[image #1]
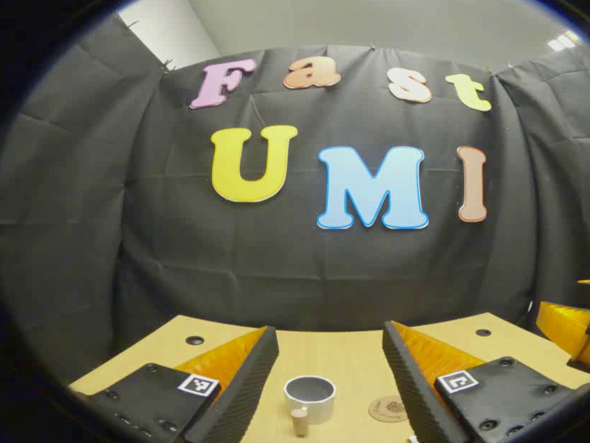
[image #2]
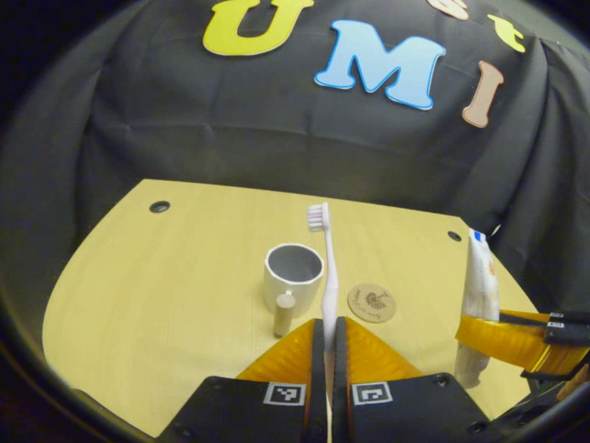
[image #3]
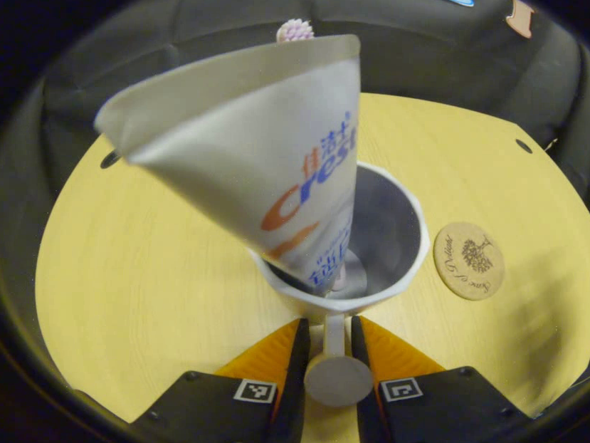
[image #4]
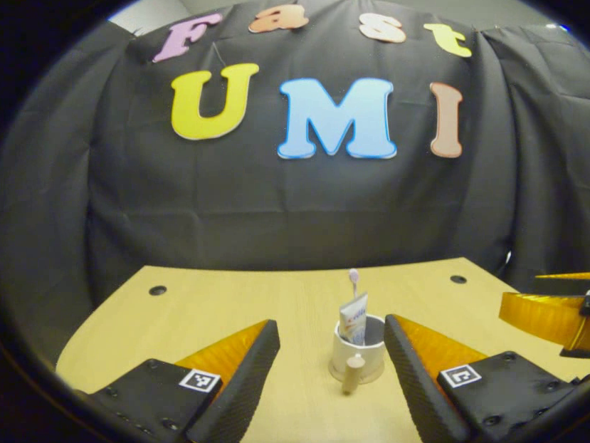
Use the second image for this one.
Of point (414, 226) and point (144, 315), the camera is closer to point (144, 315).
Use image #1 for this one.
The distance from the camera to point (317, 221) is 69.3cm.
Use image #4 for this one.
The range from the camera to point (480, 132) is 57.8cm.
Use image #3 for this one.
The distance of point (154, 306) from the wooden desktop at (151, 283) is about 2.6cm.
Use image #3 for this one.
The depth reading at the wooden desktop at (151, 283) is 18.2cm.
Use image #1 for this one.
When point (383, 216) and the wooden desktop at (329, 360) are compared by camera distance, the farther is point (383, 216).
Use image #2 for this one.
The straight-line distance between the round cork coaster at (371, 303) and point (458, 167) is 65.9cm.
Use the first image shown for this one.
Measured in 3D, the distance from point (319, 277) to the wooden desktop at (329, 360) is 29.6cm.
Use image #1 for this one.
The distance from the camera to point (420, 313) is 64.7cm.
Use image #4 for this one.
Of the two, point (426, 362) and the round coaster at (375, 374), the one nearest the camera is point (426, 362).
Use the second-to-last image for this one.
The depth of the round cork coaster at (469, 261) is 16.9cm.
